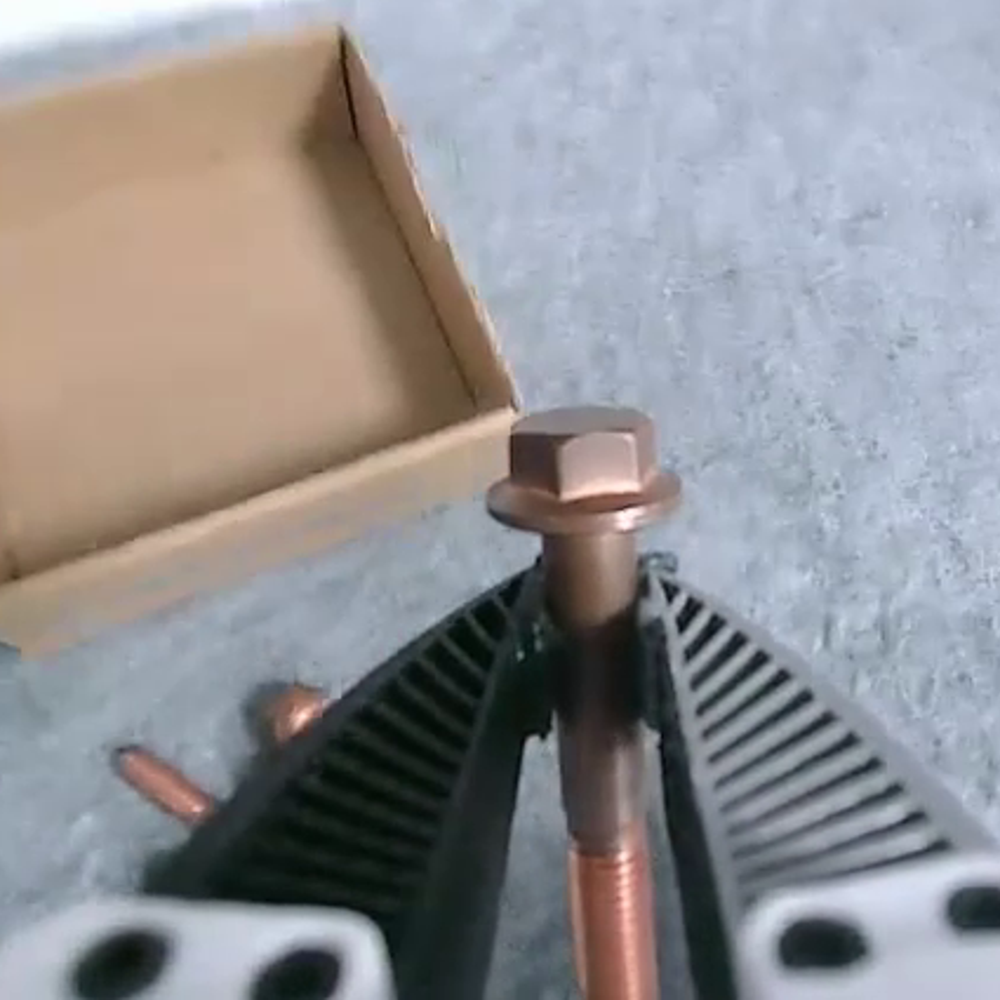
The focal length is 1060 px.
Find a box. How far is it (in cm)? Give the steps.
Position in the image: (187, 335)
Edges: (114, 78), (257, 569)
Size in pixels = sqrt((257 - 114)^2 + (569 - 78)^2) = 511 px
True size: about 15.7 cm
Distance from the camera = focal length * true size / size in pixels = 1060 * 15.7 / 511 = 32.6 cm
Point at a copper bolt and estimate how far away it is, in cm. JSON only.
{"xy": [584, 483], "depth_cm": 11.4}
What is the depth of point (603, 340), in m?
0.379
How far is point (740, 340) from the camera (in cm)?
38.6
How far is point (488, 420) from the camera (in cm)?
30.5
